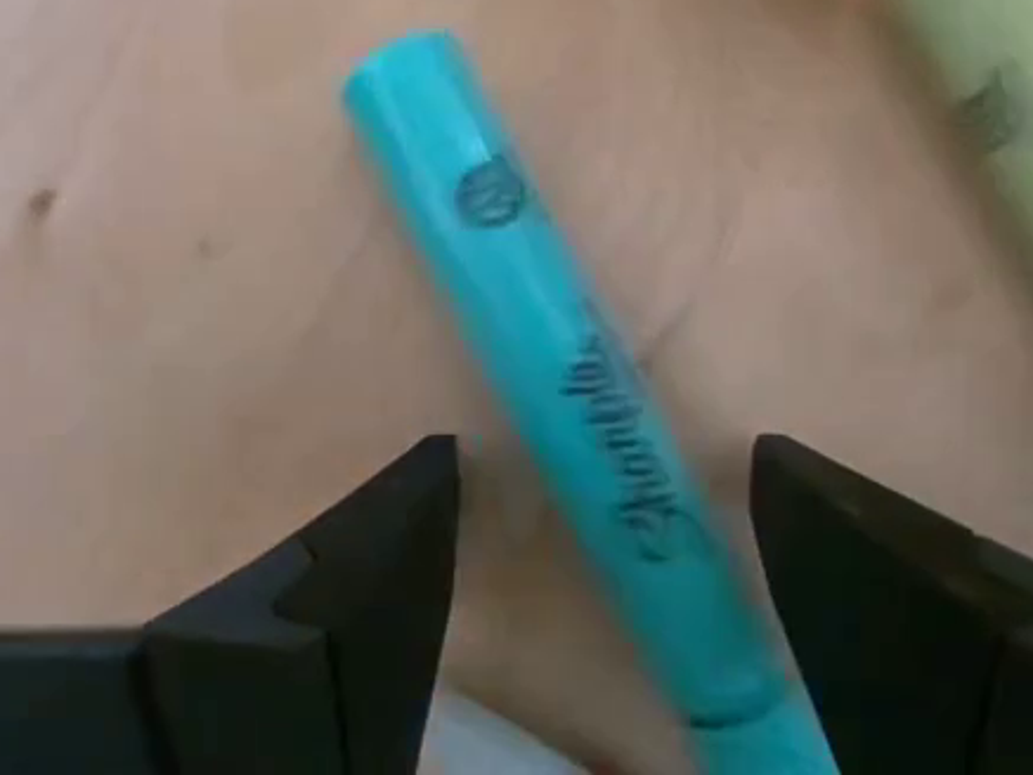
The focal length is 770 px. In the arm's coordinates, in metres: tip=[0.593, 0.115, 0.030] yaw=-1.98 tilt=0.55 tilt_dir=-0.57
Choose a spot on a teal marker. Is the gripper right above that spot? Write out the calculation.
Teal marker: at (580, 407)
Going straight down, the gripper lands at: (593, 480)
Offset right in the picture ≈ -0.005 m
Offset up in the picture ≈ 0.009 m
Picture right, in the arm's axes = (cos(yaw), sin(yaw)) = (cos(-1.98), sin(-1.98)) = (-0.398, -0.917)
Picture up, in the arm's axes = (-sin(yaw), cos(yaw)) = (0.917, -0.398)
Move = offset right · picture right + offset up · picture up = -0.005 · (-0.398, -0.917) + 0.009 · (0.917, -0.398) = (0.010, 0.001) m
Goal = tip + move = (0.593, 0.115) + (0.010, 0.001) = (0.603, 0.116) m
Length of the move = √(0.010² + 0.001²) = 0.010 m
Lined up (within 0.02 m)? 0.010 < 0.02, so yes
